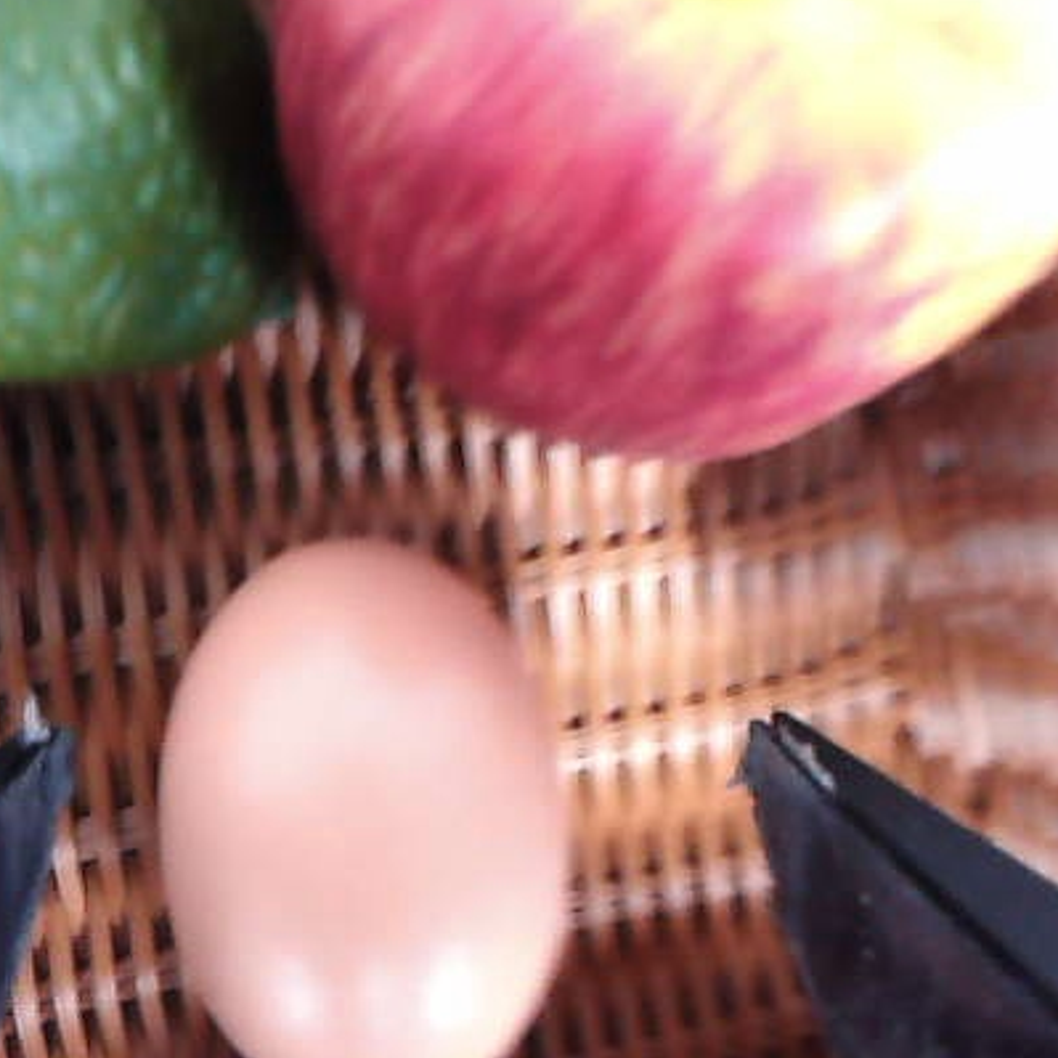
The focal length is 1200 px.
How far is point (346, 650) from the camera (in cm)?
11.9
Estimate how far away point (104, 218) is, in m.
0.106
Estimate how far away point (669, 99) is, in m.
0.078
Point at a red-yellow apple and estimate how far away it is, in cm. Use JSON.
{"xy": [685, 128], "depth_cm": 7.9}
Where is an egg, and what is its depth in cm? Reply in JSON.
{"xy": [361, 818], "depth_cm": 11.5}
